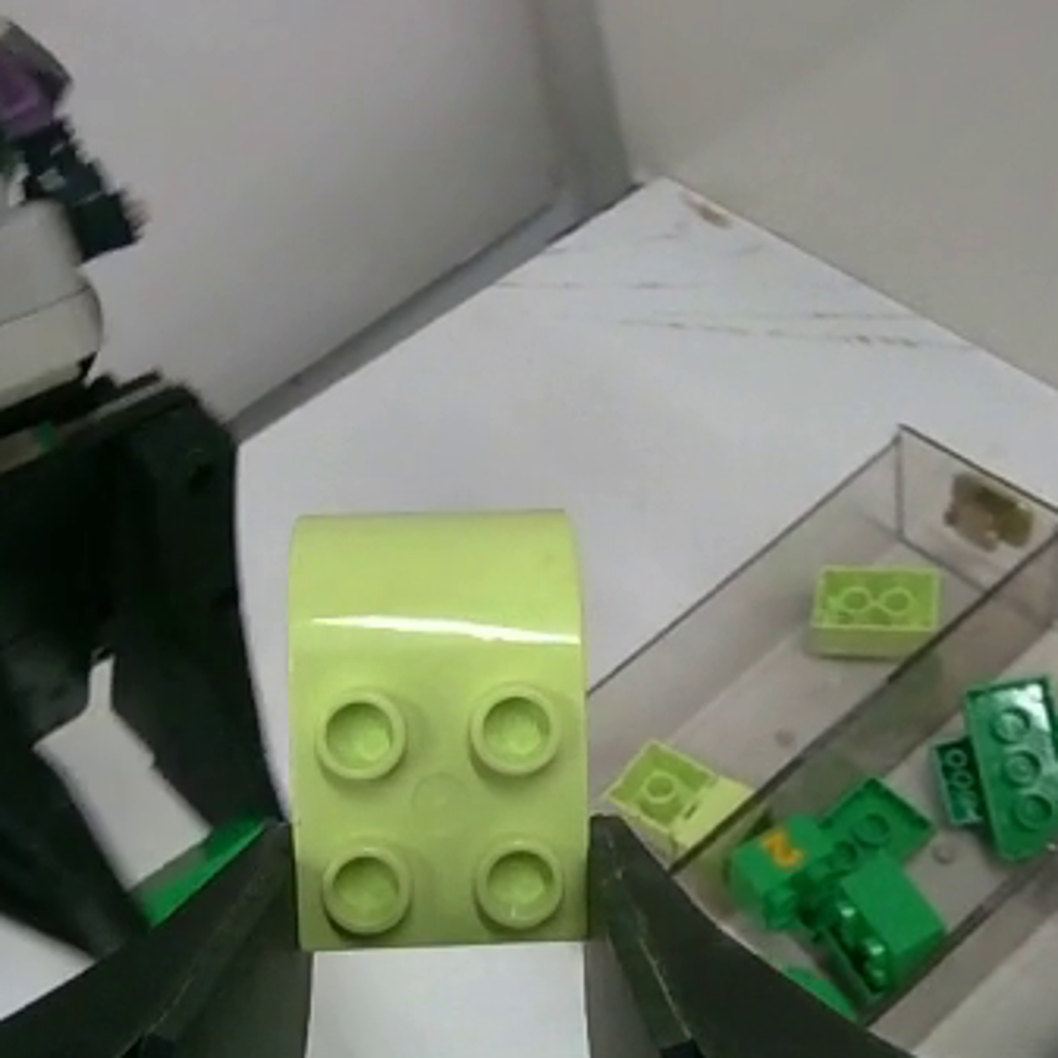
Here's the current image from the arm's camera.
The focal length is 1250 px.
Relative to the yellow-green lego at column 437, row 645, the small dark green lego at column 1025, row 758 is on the right in the image.
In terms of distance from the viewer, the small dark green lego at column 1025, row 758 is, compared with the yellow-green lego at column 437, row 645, farther.
